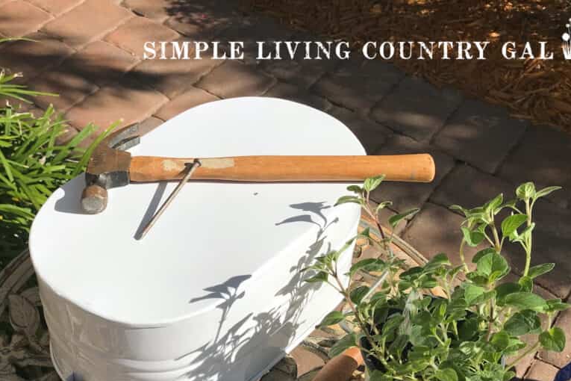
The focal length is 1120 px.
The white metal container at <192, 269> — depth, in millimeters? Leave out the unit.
964
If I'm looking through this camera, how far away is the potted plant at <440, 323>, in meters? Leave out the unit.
0.925
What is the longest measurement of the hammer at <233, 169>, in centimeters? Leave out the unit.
32.0
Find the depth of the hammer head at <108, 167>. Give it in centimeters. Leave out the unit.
102.0
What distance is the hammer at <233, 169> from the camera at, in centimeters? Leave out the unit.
102.8
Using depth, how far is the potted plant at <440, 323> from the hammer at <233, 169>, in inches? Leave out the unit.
9.5
